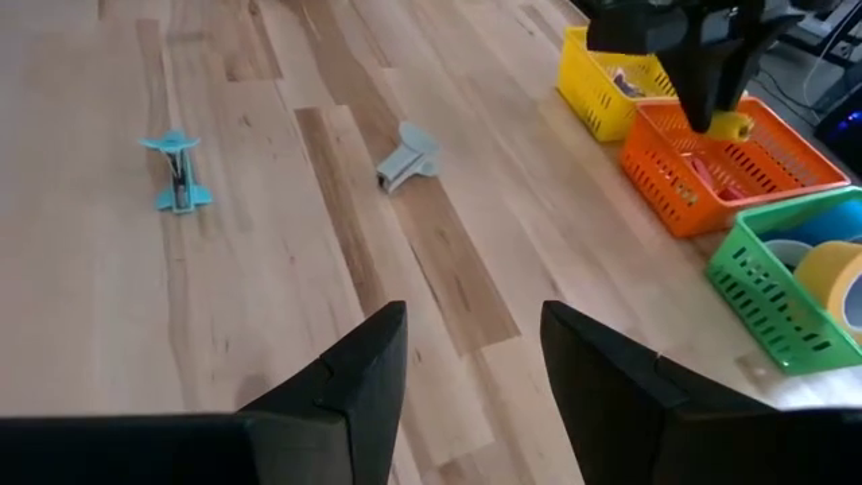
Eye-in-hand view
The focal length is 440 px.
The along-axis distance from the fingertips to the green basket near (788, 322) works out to one hundred forty-six millimetres.
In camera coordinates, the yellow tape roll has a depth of two hundred fifty-seven millimetres.
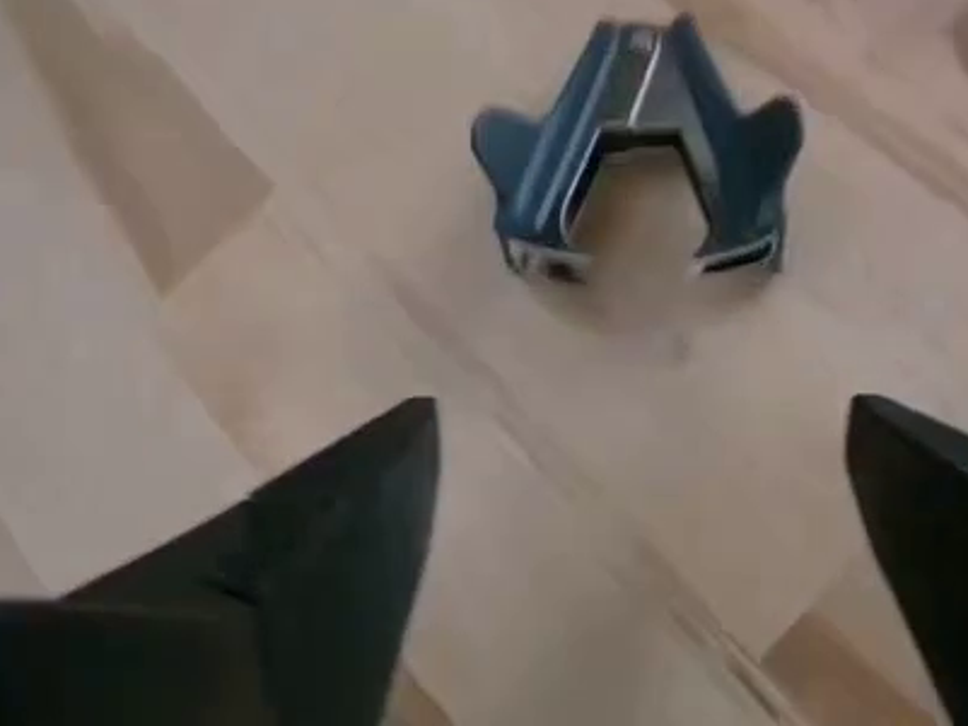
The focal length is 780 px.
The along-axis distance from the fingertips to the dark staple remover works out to fifty millimetres.
